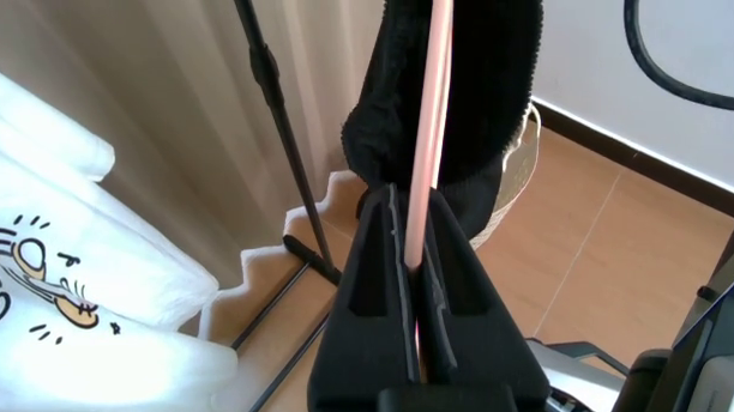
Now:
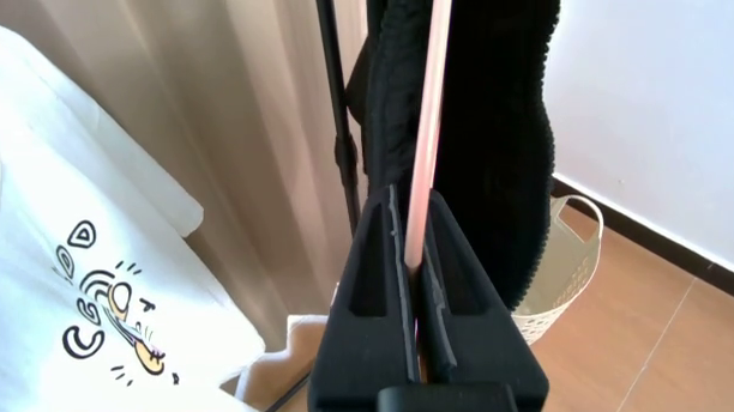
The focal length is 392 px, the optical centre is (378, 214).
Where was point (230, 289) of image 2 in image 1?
[166, 230]
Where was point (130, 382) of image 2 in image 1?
[58, 340]
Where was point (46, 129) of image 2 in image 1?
out of view
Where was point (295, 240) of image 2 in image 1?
[231, 172]
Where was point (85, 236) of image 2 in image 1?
out of view
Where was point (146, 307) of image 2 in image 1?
[69, 261]
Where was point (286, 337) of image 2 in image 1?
[241, 272]
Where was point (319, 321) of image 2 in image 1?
[275, 253]
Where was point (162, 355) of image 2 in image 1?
[94, 307]
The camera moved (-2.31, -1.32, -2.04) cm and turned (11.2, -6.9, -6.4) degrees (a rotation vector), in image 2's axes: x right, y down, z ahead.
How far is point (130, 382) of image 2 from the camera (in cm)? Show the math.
Match in image 1: (58, 340)
Lens distortion: too large to triangulate
Estimated depth ≈ 41.5 cm
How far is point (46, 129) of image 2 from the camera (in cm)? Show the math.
Match in image 1: out of view, so can't triangulate
Estimated depth ≈ 38.3 cm
